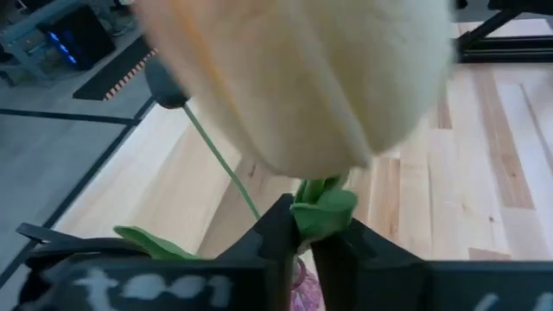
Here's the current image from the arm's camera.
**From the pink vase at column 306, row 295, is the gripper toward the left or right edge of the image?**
Left

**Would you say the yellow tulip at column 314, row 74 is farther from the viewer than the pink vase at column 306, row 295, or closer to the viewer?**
Closer

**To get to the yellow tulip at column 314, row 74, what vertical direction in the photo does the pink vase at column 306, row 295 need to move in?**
Up

